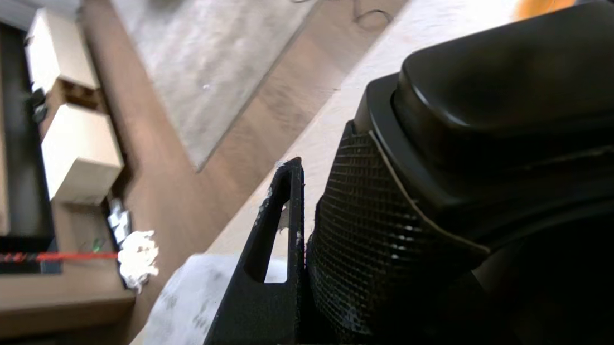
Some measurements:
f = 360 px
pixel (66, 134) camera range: 227.4 centimetres.
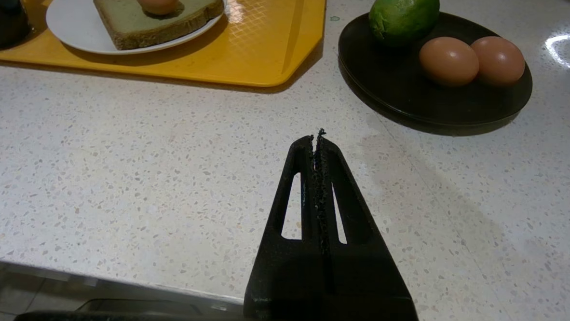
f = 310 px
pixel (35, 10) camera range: 38.1 centimetres.
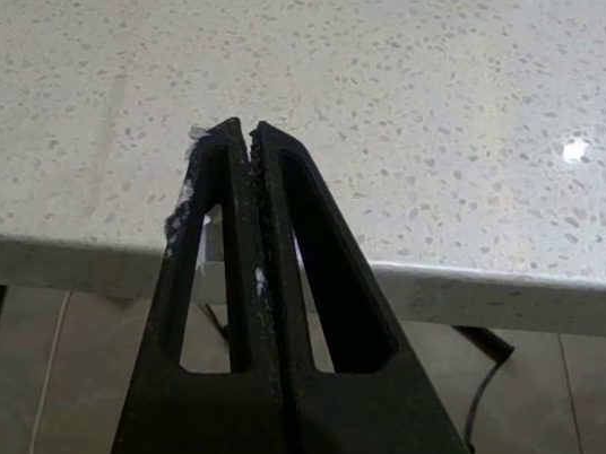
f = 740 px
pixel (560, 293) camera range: 26.8 centimetres.
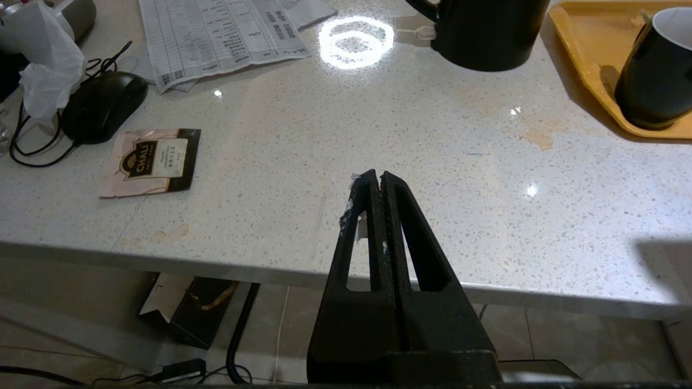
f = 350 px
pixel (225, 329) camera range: 113.0 centimetres.
